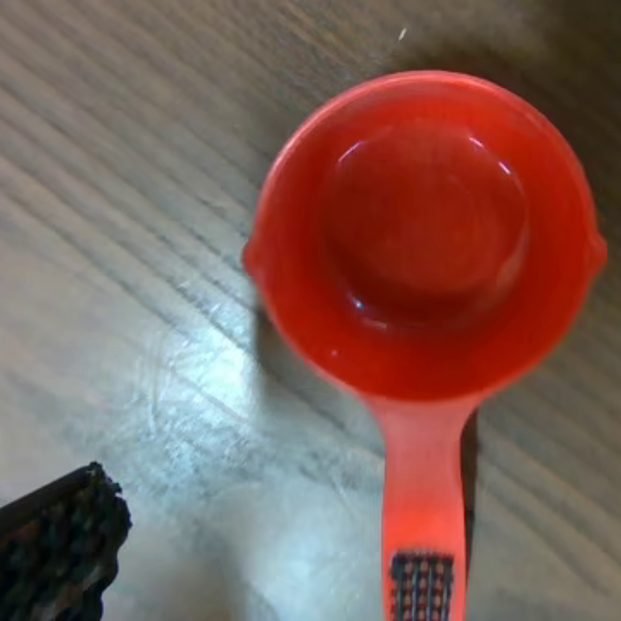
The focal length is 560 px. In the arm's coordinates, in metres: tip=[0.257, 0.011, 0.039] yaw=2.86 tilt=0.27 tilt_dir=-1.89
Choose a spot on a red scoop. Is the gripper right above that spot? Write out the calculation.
Red scoop: at (421, 233)
Going straight down, the gripper lands at: (385, 437)
Gap right in the picture ≈ 0.008 m
Gap up in the picture ≈ 0.044 m
Picture right, in the arm's axes = (cos(yaw), sin(yaw)) = (cos(2.86), sin(2.86)) = (-0.961, 0.278)
Picture up, in the arm's axes = (-sin(yaw), cos(yaw)) = (-0.278, -0.961)
Move = gap right × picture right + gap up × picture up = 0.008 × (-0.961, 0.278) + 0.044 × (-0.278, -0.961) = (-0.020, -0.040) m
Goal = tip + move = (0.257, 0.011) + (-0.020, -0.040) = (0.237, -0.029) m
Distance to move = √((-0.020)² + (-0.040)²) = 0.045 m
Lined up (within 0.02 m)? 0.045 ≥ 0.02, so no
